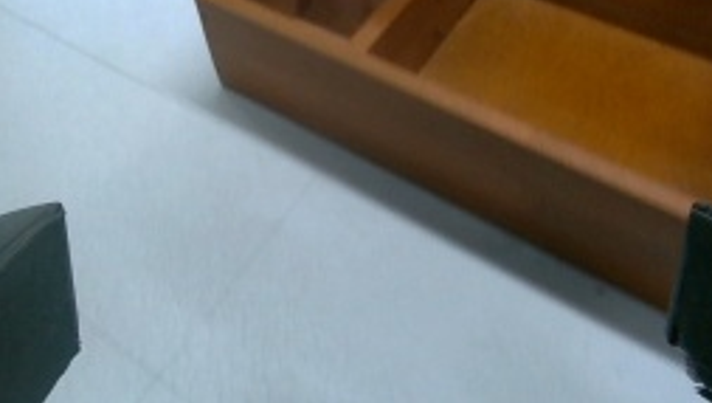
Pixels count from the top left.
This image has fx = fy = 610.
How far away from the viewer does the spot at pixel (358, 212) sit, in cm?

22.7

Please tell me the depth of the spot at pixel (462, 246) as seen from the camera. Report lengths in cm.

22.0

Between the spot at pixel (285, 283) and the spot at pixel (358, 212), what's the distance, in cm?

3.8

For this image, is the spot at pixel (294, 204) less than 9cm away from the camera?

no

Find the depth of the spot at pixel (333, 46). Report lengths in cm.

20.0

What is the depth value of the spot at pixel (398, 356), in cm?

20.0

